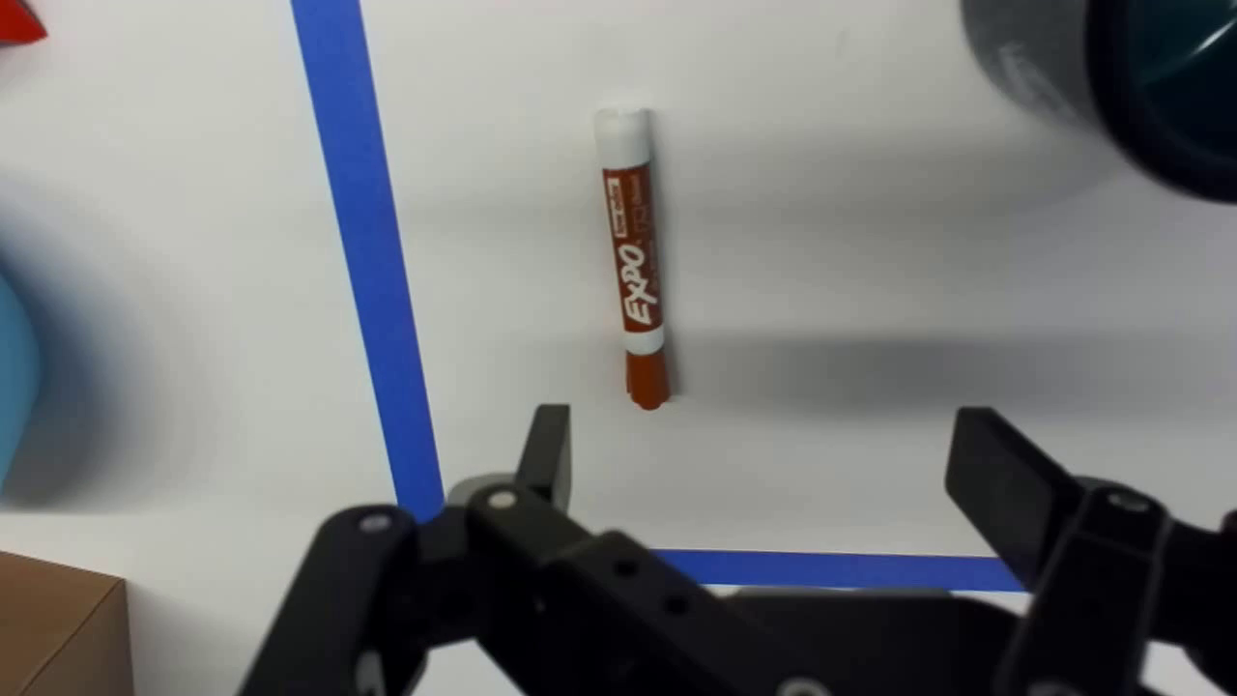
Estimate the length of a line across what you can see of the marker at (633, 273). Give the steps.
Physical span ≈ 12.2 cm
Edges: (620, 110), (645, 409)
Span in the image = √((645 − 620)² + (409 − 110)²) = 300 px
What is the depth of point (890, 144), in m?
0.26
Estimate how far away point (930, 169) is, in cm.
25.9
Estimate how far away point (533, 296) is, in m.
0.29
